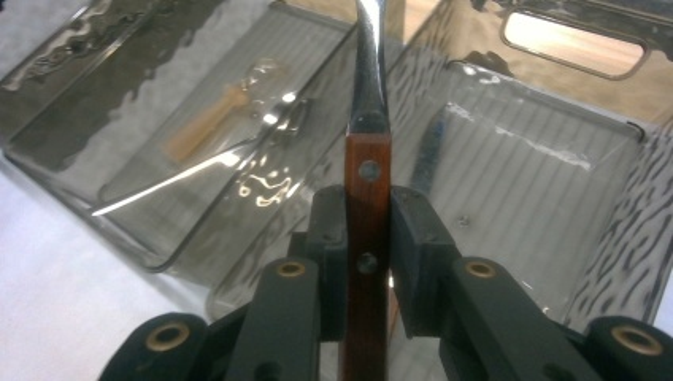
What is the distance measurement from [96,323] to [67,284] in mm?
42

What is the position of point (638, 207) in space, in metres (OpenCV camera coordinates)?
(0.168, 0.008, 0.189)

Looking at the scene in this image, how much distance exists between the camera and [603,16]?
201 mm

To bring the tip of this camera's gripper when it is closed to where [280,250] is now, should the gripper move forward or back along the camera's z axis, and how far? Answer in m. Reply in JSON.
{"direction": "forward", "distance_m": 0.073}

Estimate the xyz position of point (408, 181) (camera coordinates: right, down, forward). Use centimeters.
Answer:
(5.3, -0.7, 24.9)

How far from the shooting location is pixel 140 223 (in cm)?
26.6

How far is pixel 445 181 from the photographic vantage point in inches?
9.66

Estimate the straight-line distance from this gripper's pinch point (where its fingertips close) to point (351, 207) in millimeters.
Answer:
25

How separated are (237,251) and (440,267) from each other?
16.9cm

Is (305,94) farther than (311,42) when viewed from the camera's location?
No

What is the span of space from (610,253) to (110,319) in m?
0.318

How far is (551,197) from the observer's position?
0.229 metres

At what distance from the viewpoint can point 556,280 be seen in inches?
8.15

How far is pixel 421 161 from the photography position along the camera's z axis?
255 millimetres

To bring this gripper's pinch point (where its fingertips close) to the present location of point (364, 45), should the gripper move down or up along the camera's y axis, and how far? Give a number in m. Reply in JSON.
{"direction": "up", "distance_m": 0.046}

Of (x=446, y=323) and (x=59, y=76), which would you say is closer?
(x=446, y=323)

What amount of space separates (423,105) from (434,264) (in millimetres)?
223

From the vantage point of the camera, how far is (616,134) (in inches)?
9.51

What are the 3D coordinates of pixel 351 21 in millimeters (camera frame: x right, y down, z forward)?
(15, -160, 321)

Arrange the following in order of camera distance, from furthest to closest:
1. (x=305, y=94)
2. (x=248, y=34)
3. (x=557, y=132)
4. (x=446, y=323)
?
1. (x=248, y=34)
2. (x=557, y=132)
3. (x=305, y=94)
4. (x=446, y=323)

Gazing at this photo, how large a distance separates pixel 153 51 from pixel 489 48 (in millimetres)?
262

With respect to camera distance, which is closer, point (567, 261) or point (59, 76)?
point (567, 261)

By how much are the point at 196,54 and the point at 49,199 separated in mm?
175

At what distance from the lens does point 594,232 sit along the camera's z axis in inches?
8.48

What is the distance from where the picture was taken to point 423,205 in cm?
8.6

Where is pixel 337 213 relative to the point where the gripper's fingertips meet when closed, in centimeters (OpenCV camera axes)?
(-0.9, -0.3, -3.1)

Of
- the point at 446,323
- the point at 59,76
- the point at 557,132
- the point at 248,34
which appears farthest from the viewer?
the point at 248,34
